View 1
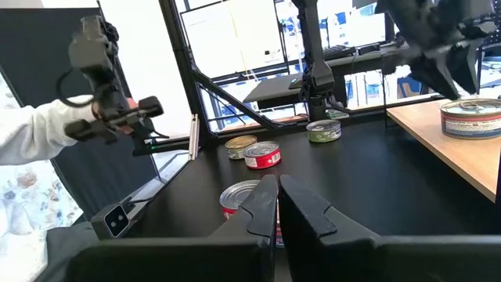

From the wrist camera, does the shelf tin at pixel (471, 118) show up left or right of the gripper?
right
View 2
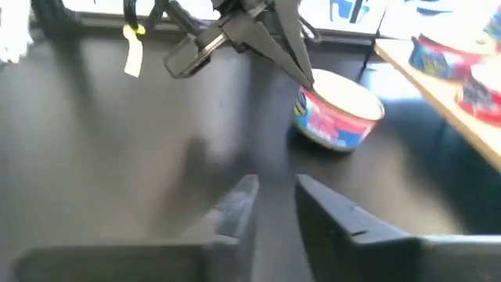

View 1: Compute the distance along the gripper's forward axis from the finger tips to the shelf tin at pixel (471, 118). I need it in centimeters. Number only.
27.8
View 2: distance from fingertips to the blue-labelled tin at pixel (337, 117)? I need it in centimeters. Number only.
13.7
